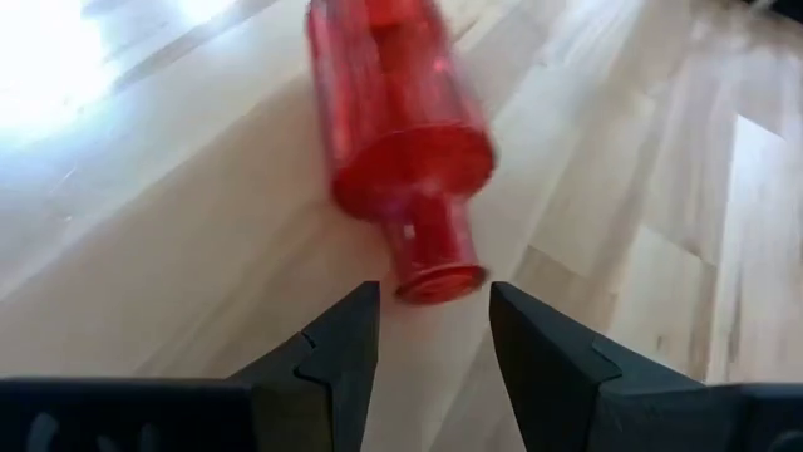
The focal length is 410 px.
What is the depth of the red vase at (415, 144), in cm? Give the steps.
Physical size: about 4.8 cm
Edge pixels: (329, 158), (486, 134)
Apparent size = sqrt((486 - 329)^2 + (158 - 134)^2) = 159 px
Depth = focal length * physical size / apparent size = 410 * 4.8 / 159 = 12.4 cm
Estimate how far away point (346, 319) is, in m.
0.080
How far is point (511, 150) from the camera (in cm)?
20.2
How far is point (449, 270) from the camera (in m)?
0.115
